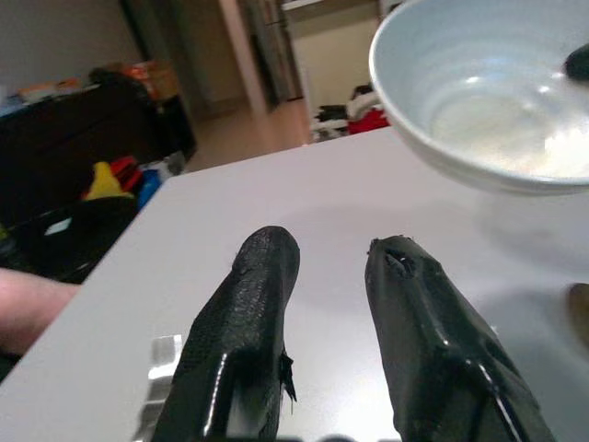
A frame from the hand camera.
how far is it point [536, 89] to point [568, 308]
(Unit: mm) That's roughly 141 millimeters.
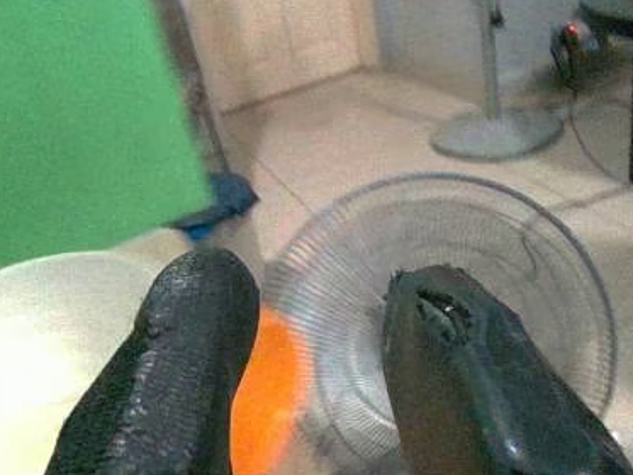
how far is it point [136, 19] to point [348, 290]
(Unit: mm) That's roughly 498 millimeters.
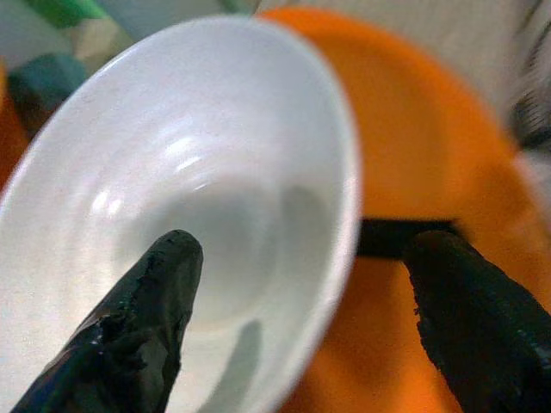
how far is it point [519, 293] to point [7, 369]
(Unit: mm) That's roughly 184 millimeters.
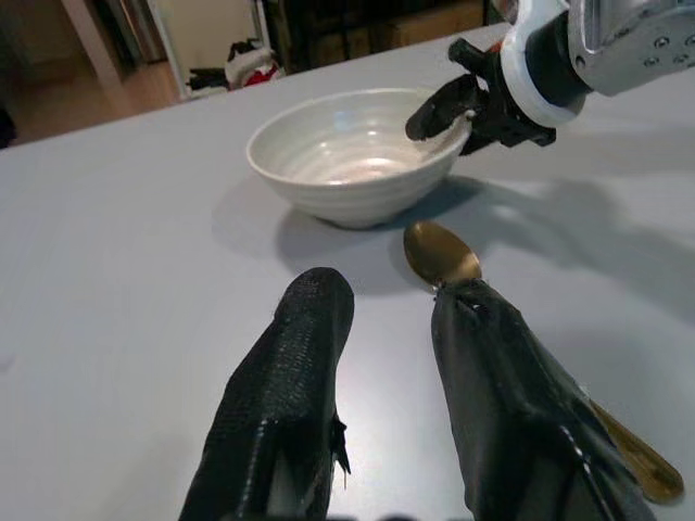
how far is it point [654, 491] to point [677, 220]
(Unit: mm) That's roughly 202 millimeters.
